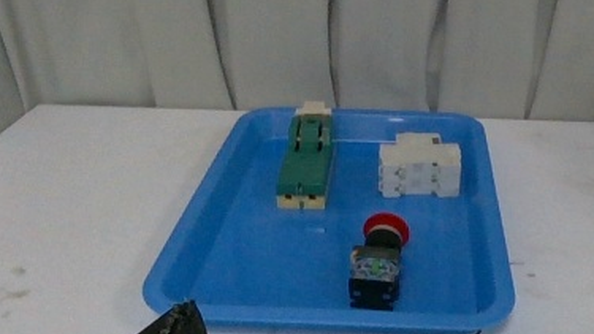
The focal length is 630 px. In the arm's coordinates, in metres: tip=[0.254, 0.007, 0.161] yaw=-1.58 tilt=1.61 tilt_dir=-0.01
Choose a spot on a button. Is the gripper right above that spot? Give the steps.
Button: at (380, 260)
Going straight down, the gripper lands: below the image
Error right in the image ≈ -0.013 m
Error up in the image ≈ 0.304 m
Image right, in the arm's axes = (cos(yaw), sin(yaw)) = (cos(-1.58), sin(-1.58)) = (-0.009, -1.000)
Image up, in the arm's axes = (-sin(yaw), cos(yaw)) = (1.000, -0.009)
Move = error right × image right + error up × image up = -0.013 × (-0.009, -1.000) + 0.304 × (1.000, -0.009) = (0.304, 0.010) m
New position = tip + move = (0.254, 0.007) + (0.304, 0.010) = (0.558, 0.017) m
Distance to move = √(0.304² + 0.010²) = 0.304 m
Lined up (within 0.02 m)? 0.304 ≥ 0.02, so no
